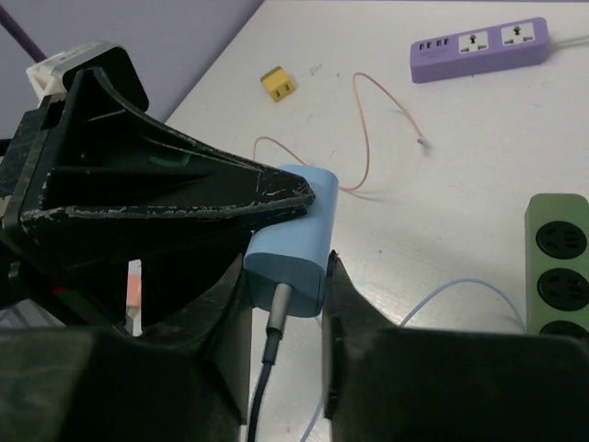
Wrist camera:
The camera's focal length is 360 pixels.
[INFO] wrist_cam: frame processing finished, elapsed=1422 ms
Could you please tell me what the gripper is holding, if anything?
The gripper is holding a light blue plug-like block with a dark cable coming out of it.
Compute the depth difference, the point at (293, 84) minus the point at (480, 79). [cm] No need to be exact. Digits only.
14
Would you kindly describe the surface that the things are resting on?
They are resting on a plain, pale, whitish flat surface that looks like a tabletop.
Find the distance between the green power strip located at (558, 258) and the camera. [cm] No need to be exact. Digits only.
31
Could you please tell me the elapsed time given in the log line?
The elapsed time in the log line is 1422 ms.
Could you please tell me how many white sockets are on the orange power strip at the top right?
The power strip at the top right is actually purple rather than orange, and it has two white sockets.
